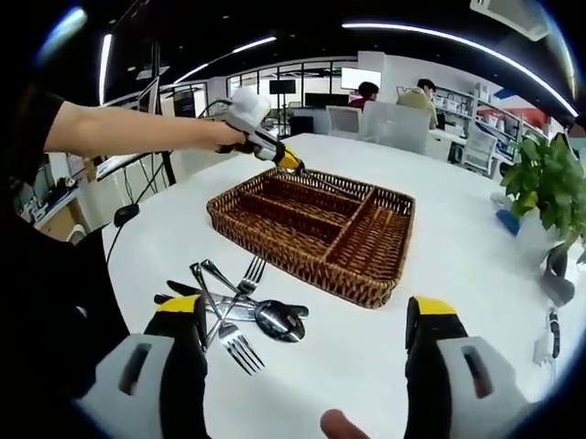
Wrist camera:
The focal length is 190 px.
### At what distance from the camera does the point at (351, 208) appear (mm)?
About 366 mm

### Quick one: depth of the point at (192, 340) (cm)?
About 6.3 cm

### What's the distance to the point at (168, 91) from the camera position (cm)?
About 394.2 cm

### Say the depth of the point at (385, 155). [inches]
About 31.3 in

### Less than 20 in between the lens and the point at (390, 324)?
Yes

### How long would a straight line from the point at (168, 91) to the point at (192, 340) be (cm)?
About 681.2 cm

